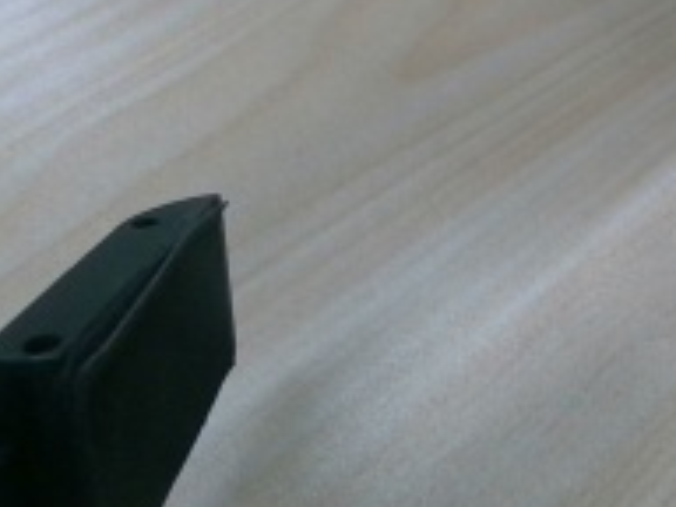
depth at point <396, 117>:
14.8 centimetres
farther-by point <262, 332> vs point <110, 403>:
5.8 centimetres
point <448, 209> distance from viewpoint:
13.8 centimetres
range to point <343, 297>:
13.2 centimetres
viewer distance to point <617, 230>:
13.2 centimetres
depth at point <667, 378>:
11.9 centimetres
Euclidean point <617, 230>–point <667, 378>:
2.8 centimetres
